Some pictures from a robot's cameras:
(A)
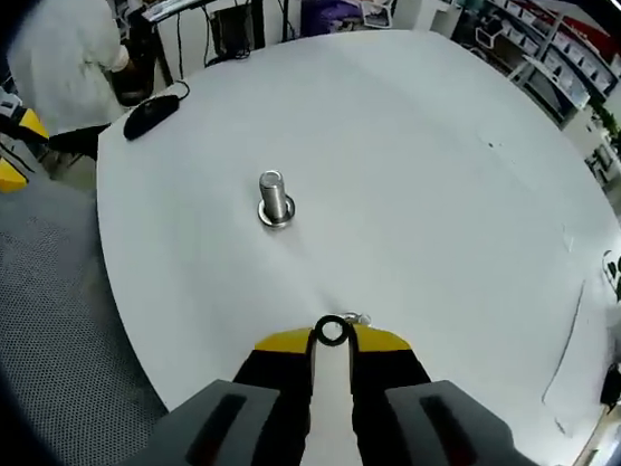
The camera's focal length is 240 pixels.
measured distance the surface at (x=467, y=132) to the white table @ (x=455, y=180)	135 millimetres
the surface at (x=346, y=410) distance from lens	164 millimetres
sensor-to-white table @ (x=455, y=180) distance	266 millimetres
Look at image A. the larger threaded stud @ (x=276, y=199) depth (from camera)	193 millimetres
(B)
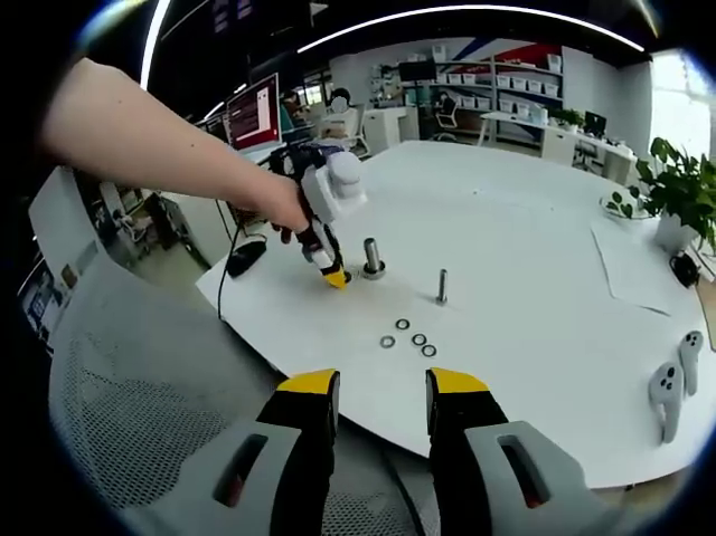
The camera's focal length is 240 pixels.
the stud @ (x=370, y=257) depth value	364 millimetres
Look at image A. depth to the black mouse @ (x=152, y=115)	292 millimetres
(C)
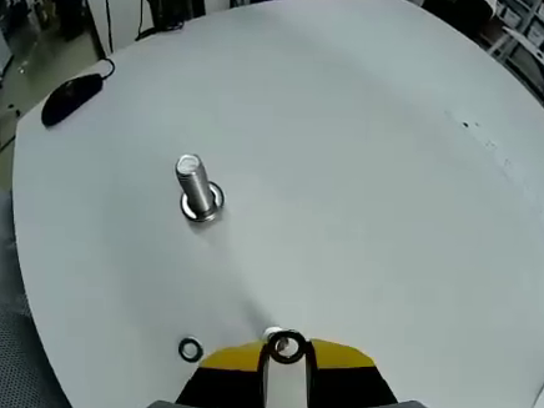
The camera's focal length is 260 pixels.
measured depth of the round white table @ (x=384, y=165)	253 millimetres
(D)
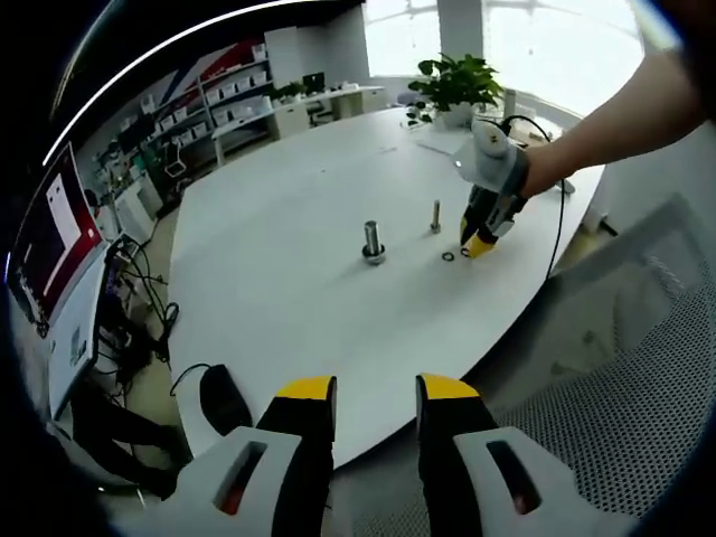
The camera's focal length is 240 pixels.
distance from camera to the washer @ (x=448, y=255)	361 millimetres
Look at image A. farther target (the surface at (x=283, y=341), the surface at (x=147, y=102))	The surface at (x=147, y=102)
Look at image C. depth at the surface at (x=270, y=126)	269 millimetres
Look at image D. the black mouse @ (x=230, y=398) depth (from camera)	226 millimetres
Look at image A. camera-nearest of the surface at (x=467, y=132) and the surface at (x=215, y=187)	The surface at (x=215, y=187)
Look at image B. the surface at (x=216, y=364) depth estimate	309 millimetres
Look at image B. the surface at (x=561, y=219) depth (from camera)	439 millimetres
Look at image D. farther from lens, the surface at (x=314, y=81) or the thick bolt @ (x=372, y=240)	The surface at (x=314, y=81)
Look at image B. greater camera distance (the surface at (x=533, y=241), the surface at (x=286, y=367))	The surface at (x=533, y=241)
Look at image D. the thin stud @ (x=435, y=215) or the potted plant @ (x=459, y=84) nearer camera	The thin stud
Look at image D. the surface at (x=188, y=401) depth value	228 millimetres
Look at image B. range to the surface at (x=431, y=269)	383 millimetres
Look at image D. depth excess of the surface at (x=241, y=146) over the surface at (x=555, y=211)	3476 millimetres
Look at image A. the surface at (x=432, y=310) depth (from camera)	201 millimetres
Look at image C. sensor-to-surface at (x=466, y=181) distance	254 millimetres
